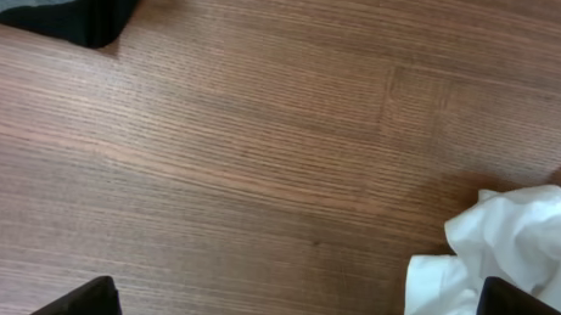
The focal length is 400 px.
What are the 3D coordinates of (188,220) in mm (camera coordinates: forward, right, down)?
(244, -56, 39)

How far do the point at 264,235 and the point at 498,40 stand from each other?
190 millimetres

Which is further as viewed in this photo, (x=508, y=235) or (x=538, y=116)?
(x=538, y=116)

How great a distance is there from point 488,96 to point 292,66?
0.12 m

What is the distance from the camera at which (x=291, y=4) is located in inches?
9.35

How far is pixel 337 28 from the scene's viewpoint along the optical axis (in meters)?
0.24

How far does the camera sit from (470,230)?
227 mm

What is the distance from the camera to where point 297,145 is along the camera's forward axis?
24.2cm

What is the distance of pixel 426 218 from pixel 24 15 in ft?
0.84

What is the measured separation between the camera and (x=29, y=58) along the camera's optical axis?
239 millimetres

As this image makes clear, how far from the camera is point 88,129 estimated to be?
0.791 feet

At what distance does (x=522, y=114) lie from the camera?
0.793 ft

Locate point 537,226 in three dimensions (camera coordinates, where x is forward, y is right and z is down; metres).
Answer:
(0.218, 0.148, 0.040)

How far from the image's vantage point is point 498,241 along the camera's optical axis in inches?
8.84

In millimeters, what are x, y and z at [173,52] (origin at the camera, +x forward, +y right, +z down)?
(239, -64, -62)

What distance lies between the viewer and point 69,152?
24.2cm

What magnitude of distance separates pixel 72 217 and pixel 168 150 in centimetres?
7.1

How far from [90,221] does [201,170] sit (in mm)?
74

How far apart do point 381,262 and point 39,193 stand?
0.21 m
